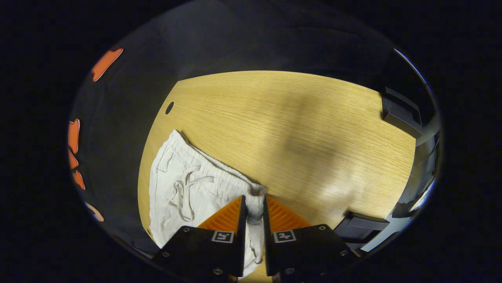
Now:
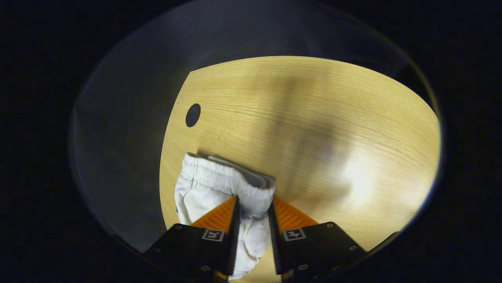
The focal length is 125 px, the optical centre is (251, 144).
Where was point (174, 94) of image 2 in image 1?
[165, 95]
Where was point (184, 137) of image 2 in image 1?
[162, 121]
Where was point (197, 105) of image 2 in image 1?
[173, 102]
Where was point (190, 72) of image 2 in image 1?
[178, 80]
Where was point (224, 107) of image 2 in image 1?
[183, 102]
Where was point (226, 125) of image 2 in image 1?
[180, 112]
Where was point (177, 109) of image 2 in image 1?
[164, 104]
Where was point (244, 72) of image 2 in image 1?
[198, 82]
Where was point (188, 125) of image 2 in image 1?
[166, 114]
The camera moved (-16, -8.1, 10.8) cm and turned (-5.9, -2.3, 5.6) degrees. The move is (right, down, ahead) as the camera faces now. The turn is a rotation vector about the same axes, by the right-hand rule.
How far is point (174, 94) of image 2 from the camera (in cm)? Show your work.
In image 1: (165, 95)
Lens distortion: too large to triangulate
Depth ≈ 30.5 cm
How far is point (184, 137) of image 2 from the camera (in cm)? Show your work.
In image 1: (162, 121)
Lens distortion: too large to triangulate
Depth ≈ 24.8 cm
